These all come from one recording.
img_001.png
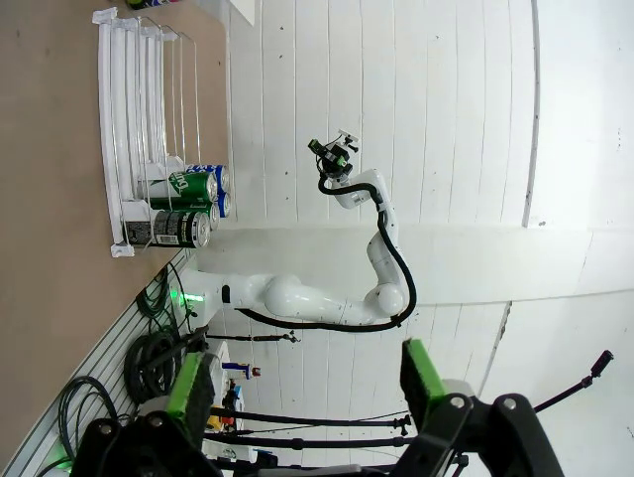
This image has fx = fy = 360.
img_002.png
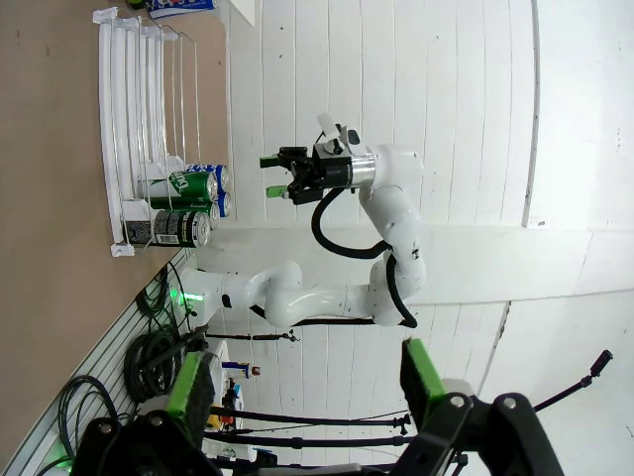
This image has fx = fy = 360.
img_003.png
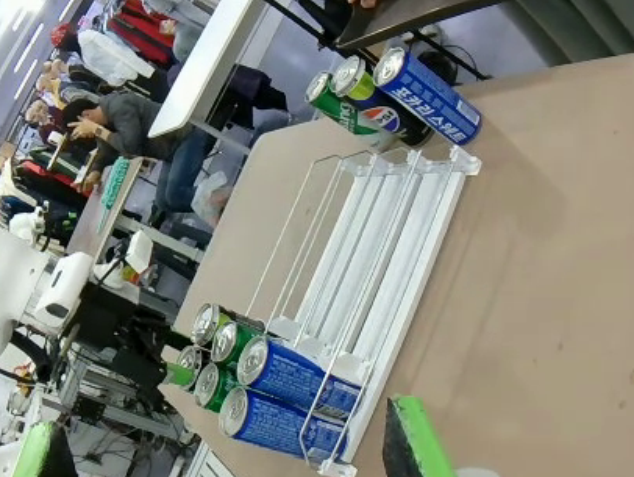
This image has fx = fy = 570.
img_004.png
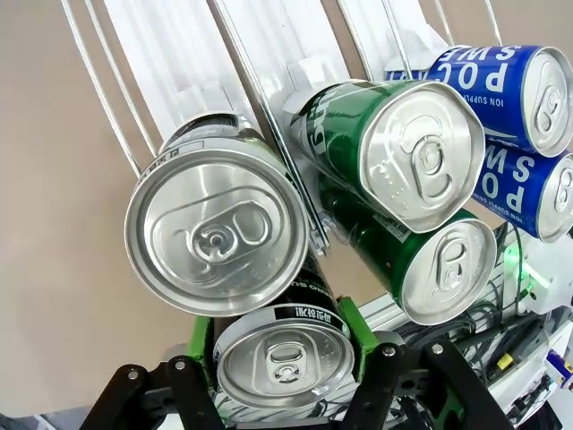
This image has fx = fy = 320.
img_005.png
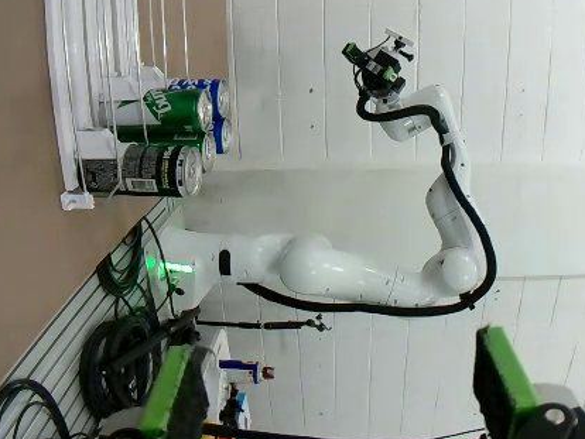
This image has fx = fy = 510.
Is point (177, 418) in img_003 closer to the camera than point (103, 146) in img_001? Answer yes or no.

no

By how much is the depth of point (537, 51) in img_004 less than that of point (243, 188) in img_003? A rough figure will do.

109 cm

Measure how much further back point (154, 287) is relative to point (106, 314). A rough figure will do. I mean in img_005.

approx. 18 cm

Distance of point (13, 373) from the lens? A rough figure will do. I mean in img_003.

approx. 257 cm

